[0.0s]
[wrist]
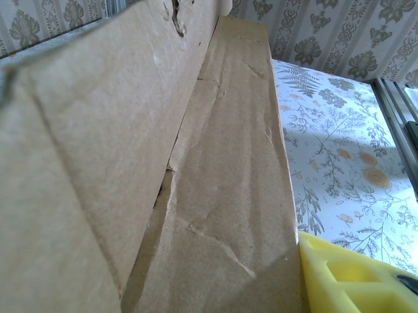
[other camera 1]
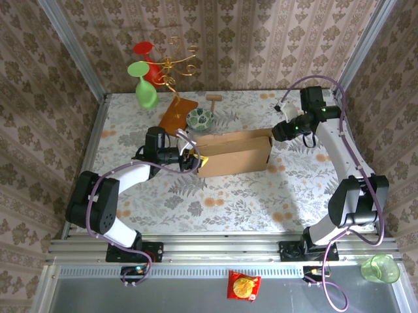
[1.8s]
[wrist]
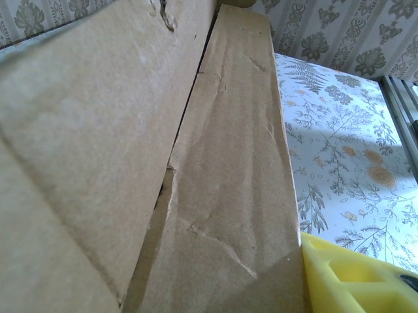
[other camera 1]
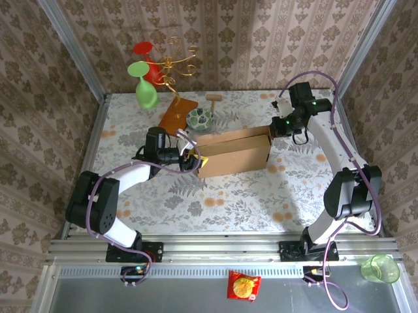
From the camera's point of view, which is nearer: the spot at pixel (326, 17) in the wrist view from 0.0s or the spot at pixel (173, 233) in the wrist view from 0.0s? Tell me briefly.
The spot at pixel (173, 233) in the wrist view from 0.0s, it seems.
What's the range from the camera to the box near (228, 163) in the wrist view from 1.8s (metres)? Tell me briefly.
Estimated at 0.091 m.
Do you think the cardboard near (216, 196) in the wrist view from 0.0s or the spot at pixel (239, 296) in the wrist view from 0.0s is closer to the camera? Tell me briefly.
Going with the spot at pixel (239, 296) in the wrist view from 0.0s.
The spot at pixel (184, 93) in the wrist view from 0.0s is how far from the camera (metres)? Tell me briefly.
0.108 m from the camera.
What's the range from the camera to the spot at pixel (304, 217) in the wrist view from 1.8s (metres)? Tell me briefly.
The depth is 0.286 m.
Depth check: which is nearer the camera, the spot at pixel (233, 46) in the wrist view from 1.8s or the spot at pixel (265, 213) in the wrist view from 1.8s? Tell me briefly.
The spot at pixel (265, 213) in the wrist view from 1.8s.
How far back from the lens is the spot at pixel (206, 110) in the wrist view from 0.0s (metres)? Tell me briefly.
Somewhere near 0.117 m.
